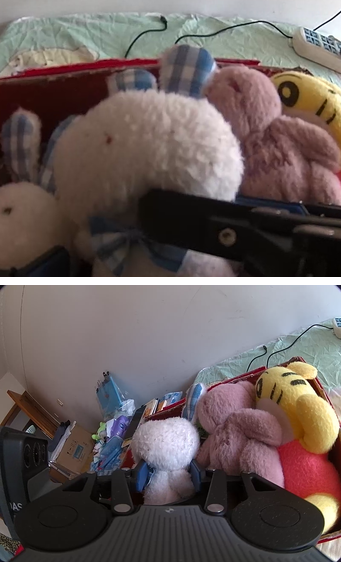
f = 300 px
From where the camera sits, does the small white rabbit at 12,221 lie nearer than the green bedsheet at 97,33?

yes

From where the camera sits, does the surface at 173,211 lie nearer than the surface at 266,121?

yes

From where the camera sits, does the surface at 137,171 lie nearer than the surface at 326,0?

yes

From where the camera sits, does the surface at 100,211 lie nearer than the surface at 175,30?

yes

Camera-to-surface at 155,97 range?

The surface at 155,97 sits about 11.5 cm away.

